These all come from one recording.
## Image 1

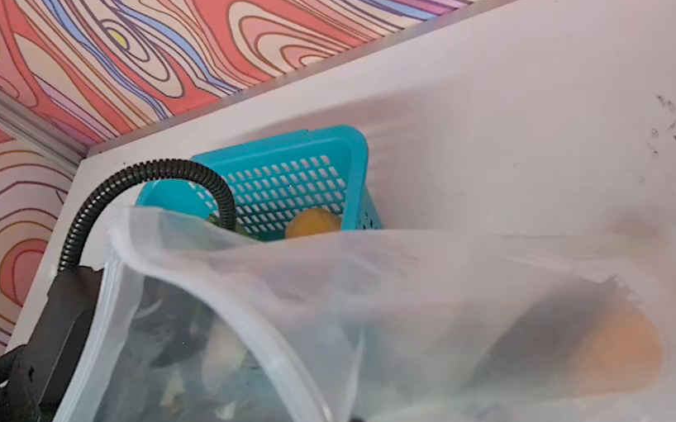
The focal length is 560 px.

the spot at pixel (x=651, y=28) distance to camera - 443 millimeters
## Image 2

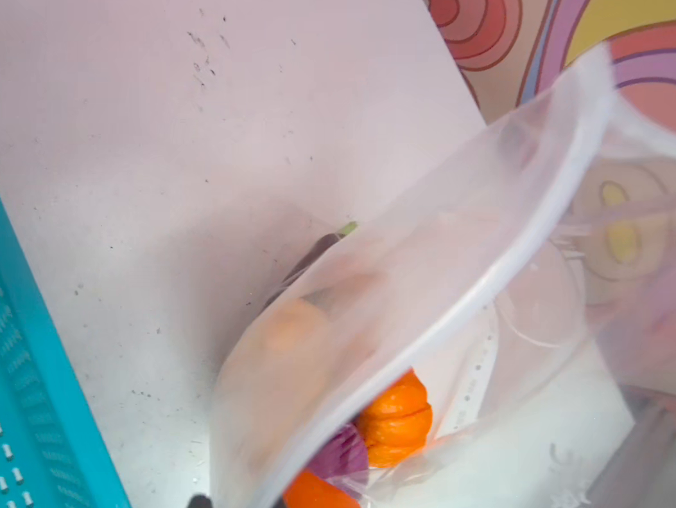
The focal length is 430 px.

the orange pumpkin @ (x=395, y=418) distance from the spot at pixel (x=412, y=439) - 20 millimeters
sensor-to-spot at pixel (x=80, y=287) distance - 269 millimeters
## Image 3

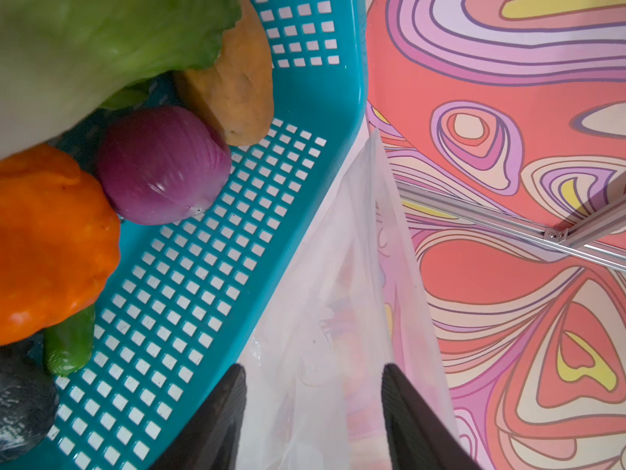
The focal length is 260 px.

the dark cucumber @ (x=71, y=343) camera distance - 157 millimeters
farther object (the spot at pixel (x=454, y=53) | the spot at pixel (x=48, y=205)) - the spot at pixel (x=454, y=53)
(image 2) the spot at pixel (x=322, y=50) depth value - 451 millimeters
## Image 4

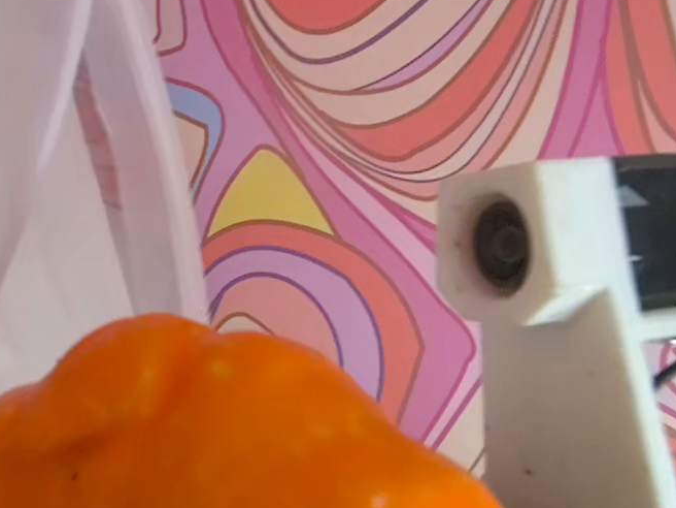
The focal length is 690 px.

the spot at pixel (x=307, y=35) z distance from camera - 611 millimeters
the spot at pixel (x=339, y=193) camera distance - 613 millimeters
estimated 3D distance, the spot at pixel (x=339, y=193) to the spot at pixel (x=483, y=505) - 544 millimeters
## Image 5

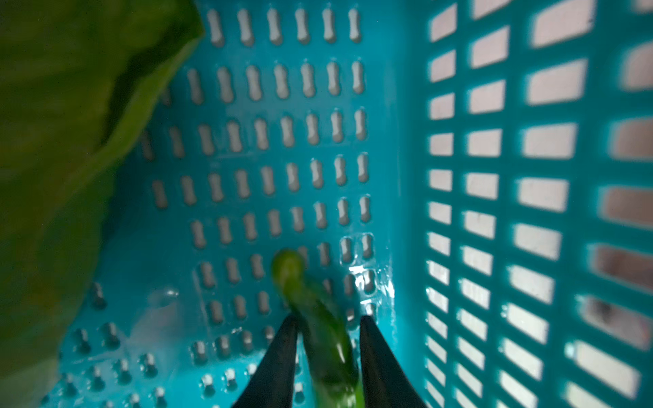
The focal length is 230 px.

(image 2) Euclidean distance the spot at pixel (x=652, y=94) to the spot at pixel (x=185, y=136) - 460 millimeters
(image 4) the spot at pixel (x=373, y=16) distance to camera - 599 millimeters
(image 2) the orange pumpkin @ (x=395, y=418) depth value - 307 millimeters
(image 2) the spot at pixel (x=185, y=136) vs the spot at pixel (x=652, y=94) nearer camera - the spot at pixel (x=185, y=136)
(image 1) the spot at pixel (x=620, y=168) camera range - 411 millimeters
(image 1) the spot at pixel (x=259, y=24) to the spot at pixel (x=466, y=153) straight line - 317 millimeters
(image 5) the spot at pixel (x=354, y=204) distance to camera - 90 millimeters
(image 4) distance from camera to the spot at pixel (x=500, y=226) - 166 millimeters
